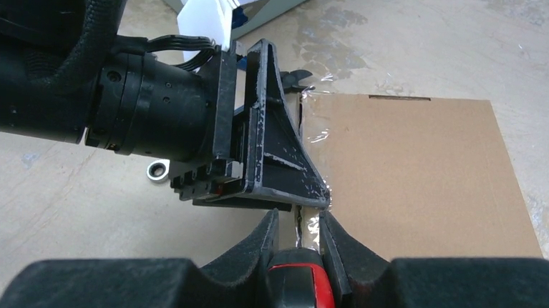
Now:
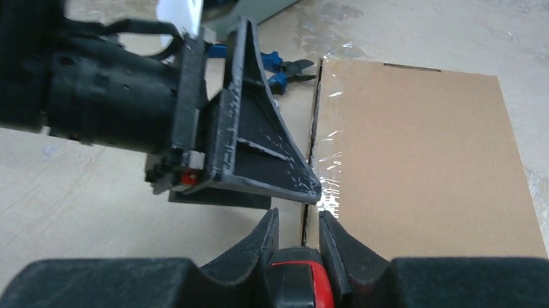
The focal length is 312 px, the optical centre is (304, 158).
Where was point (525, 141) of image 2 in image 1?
[530, 166]
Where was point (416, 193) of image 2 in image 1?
[410, 228]
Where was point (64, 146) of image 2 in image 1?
[47, 154]
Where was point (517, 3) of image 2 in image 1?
[530, 14]
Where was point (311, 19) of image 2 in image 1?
[312, 25]
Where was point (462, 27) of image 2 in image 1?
[470, 38]
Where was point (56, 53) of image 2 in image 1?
moved
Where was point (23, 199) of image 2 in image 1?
[0, 211]
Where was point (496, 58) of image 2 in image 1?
[504, 74]
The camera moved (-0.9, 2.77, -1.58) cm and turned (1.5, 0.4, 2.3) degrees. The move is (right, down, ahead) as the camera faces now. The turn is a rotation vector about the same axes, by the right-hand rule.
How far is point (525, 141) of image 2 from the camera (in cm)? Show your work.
Match in image 1: (530, 166)
Lens distortion: small
Corrected for the turn = (530, 166) rotated by (-1.5, -0.4, -2.3) degrees = (527, 165)
Parallax in y = 165 - 141 = 24 px
Pixels from centre = 165 - 158 = 7 px
Depth = (focal length * move down - pixels from centre * move ahead) / parallax = (312 * 2.77 - 7 * (-1.58)) / 24 = (864.24 - (-11.06)) / 24 = 875.3 / 24 = 36.5 cm
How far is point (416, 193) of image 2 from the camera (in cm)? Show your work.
Match in image 1: (410, 228)
Lens distortion: small
Corrected for the turn = (410, 228) rotated by (-1.5, -0.4, -2.3) degrees = (411, 232)
Parallax in y = 232 - 193 = 39 px
Pixels from centre = 232 - 158 = 74 px
Depth = (focal length * move down - pixels from centre * move ahead) / parallax = (312 * 2.77 - 74 * (-1.58)) / 39 = (864.24 - (-116.92)) / 39 = 981.16 / 39 = 25.2 cm
